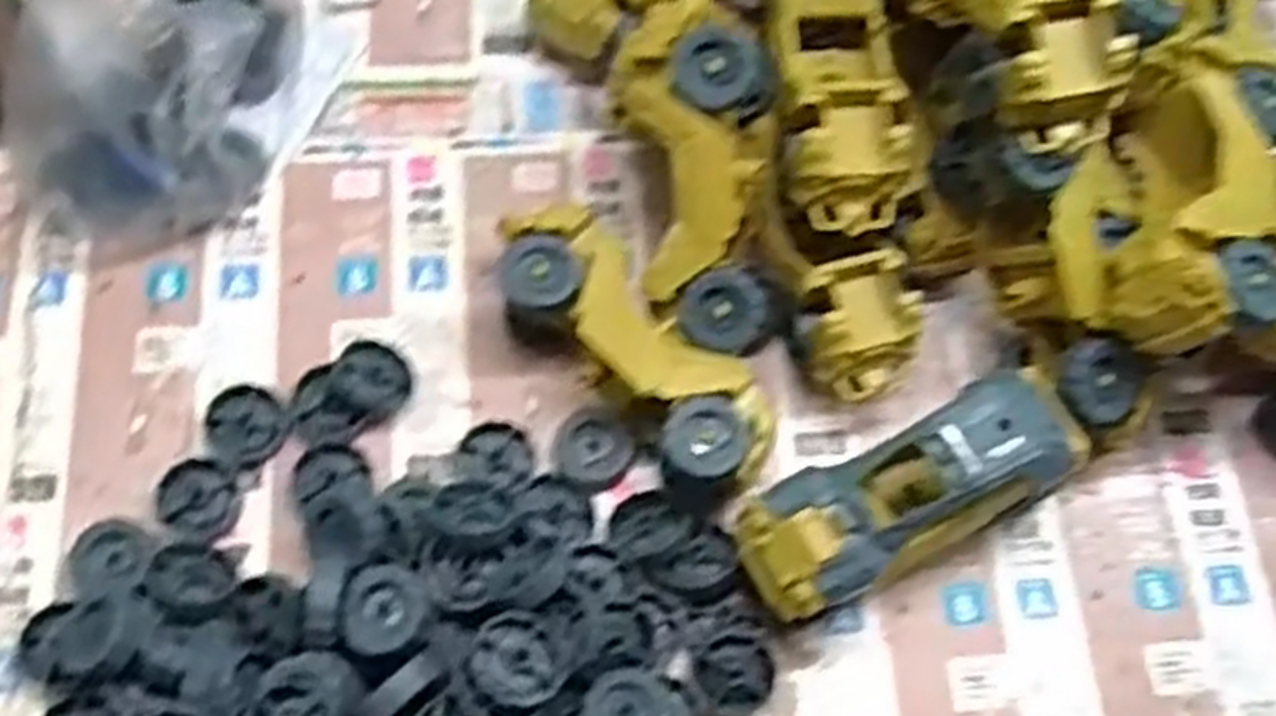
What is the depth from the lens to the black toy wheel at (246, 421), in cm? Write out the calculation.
Opposite edges: (246, 384), (246, 469)
Real size across the view ≈ 4.1 cm
Size in the image = 469 - 384 = 85 px
Focal length ≈ 1230 px
Depth = focal length * real size / size in the image = 1230 * 4.1 / 85 = 59.3 cm
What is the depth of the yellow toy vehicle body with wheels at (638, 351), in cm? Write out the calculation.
Opposite edges: (501, 219), (757, 476)
Real size across the view ≈ 17.3 cm
Size in the image = sqrt((757 - 501)^2 + (476 - 219)^2) = 363 px
Depth = focal length * real size / size in the image = 1230 * 17.3 / 363 = 58.6 cm
